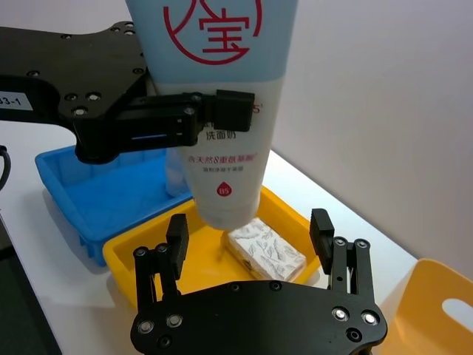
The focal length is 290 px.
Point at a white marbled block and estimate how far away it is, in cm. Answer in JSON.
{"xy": [266, 249], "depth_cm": 39.9}
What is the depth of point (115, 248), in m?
0.325
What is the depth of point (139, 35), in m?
0.121
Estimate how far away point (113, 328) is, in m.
0.325
